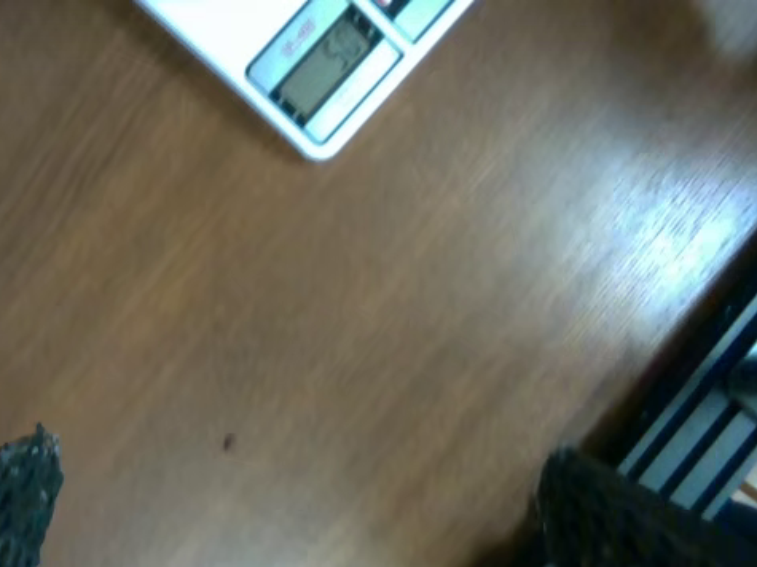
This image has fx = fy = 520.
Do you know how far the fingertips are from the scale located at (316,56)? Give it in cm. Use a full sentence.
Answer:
The gap from the gripper tips to the scale located at (316,56) is around 23.1 centimeters.
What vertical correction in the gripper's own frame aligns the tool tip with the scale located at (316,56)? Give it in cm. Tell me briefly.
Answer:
It's 6.2 centimeters up.
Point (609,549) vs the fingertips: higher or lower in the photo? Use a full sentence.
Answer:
Point (609,549) is lower in the photo.
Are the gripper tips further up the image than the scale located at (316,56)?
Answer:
No.
